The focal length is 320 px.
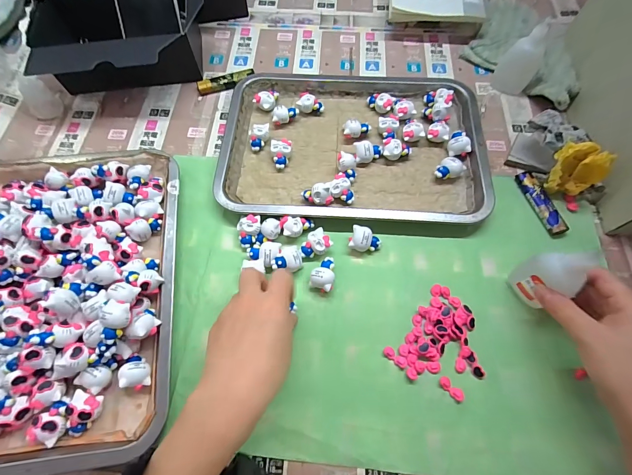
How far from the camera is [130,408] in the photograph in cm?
29.0

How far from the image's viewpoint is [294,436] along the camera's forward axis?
281mm

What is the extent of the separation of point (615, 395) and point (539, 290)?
0.292ft

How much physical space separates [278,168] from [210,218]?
98 millimetres

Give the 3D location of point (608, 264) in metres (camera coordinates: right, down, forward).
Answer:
(0.313, 0.028, 0.346)

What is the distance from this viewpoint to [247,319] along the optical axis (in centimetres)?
24.2

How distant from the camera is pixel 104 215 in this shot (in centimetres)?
34.8

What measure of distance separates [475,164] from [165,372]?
39.2 centimetres

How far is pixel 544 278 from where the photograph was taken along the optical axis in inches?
11.42

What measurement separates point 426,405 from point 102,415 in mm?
287

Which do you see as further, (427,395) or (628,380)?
(427,395)

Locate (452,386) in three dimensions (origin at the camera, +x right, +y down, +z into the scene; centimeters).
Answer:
(12.4, 13.5, 29.3)

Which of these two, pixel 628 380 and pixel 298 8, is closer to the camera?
pixel 628 380

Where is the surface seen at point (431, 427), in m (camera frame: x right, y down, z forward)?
(0.100, 0.164, 0.280)

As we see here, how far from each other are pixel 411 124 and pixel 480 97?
0.427ft

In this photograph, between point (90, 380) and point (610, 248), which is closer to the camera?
point (90, 380)

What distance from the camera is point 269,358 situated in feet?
0.750

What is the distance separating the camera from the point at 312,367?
302mm

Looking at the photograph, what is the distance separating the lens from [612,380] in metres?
0.237

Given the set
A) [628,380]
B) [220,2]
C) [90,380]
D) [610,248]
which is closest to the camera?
[628,380]

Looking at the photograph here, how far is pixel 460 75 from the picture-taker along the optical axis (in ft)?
1.528

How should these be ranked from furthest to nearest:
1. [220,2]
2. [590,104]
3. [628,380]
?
[220,2] > [590,104] > [628,380]

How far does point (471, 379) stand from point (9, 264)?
0.450m
